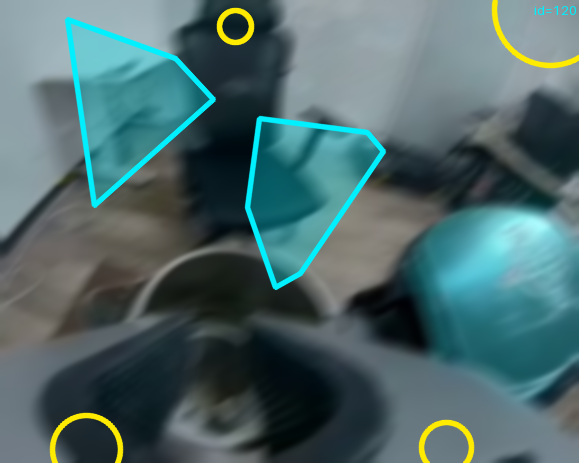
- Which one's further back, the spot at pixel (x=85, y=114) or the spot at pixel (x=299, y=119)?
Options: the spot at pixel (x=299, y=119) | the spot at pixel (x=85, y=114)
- the spot at pixel (x=299, y=119)
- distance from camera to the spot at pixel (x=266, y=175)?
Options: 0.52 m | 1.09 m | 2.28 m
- 1.09 m
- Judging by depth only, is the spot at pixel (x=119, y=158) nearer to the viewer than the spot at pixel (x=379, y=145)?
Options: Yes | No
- Yes
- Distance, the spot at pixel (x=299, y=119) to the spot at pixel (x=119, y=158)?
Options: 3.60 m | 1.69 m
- 1.69 m
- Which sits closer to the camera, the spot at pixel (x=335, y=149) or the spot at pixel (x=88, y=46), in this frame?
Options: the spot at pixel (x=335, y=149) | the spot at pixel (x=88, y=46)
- the spot at pixel (x=88, y=46)
